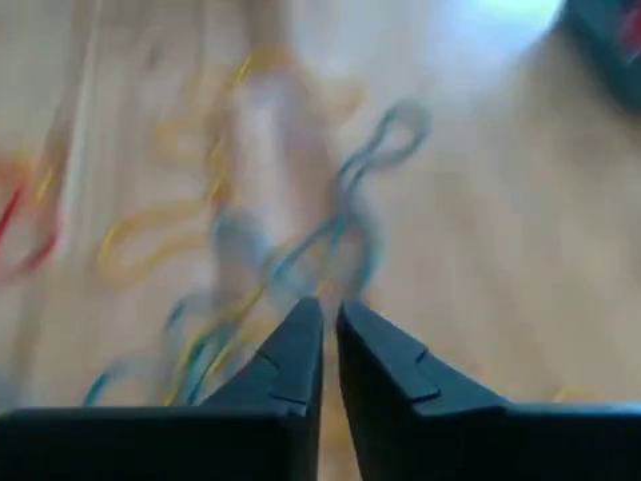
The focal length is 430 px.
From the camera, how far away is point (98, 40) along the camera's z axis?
315 mm

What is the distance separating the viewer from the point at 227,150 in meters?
0.278

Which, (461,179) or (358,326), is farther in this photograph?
(461,179)

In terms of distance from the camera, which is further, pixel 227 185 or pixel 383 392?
pixel 227 185

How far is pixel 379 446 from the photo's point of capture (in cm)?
7.1

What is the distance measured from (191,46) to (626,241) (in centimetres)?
33.0

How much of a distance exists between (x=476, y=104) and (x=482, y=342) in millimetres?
184

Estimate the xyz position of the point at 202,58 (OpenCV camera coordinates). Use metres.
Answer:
(-0.089, -0.137, 0.319)

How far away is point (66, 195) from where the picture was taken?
0.807 feet

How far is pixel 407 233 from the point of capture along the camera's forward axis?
0.264 m

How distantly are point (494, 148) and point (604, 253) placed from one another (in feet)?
0.312

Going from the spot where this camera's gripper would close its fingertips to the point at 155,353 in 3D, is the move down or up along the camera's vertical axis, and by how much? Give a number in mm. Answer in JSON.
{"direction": "down", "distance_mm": 37}

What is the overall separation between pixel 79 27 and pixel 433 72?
0.277 m

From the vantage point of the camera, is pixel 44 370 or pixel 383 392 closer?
pixel 383 392

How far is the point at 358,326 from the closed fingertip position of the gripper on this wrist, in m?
0.025

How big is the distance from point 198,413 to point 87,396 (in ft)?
0.648

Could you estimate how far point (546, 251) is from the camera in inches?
10.66

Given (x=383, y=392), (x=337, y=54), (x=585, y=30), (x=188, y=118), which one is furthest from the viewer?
(x=585, y=30)

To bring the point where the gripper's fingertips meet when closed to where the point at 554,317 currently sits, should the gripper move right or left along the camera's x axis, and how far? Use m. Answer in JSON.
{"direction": "right", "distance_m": 0.127}

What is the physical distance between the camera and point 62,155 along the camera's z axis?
26.0 centimetres

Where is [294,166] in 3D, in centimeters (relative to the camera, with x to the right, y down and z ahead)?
(-1.7, -4.8, 27.9)

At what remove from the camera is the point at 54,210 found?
240 mm

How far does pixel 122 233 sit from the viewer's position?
0.783 feet

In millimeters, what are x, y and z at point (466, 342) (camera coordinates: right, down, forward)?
(77, 54, 234)

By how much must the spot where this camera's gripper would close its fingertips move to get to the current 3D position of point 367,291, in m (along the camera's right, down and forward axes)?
(0.022, 0.010, 0.132)

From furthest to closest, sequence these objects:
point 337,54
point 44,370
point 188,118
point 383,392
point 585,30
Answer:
point 585,30 > point 337,54 > point 188,118 > point 44,370 > point 383,392

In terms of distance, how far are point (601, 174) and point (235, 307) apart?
0.265 m
